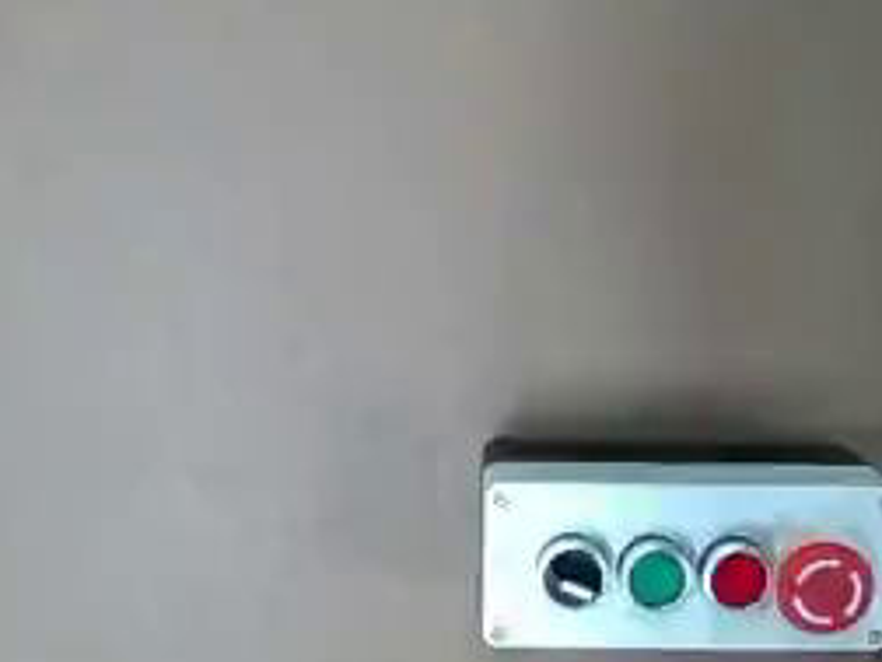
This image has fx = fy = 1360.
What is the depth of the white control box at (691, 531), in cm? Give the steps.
True span ≈ 7.6 cm
Endpoints: (690, 648), (692, 462)
Apparent span = √((692 - 690)² + (648 - 462)²) = 186 px
Distance = focal length × true span / apparent span = 1360 × 7.6 / 186 = 55.6 cm
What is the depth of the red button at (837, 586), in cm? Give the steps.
True span ≈ 3.8 cm
Endpoints: (778, 586), (873, 586)
Apparent span = 873 - 778 = 95 px
Distance = focal length × true span / apparent span = 1360 × 3.8 / 95 = 54.4 cm
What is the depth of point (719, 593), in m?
0.546
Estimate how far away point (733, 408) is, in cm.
61.1
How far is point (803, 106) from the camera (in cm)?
58.3
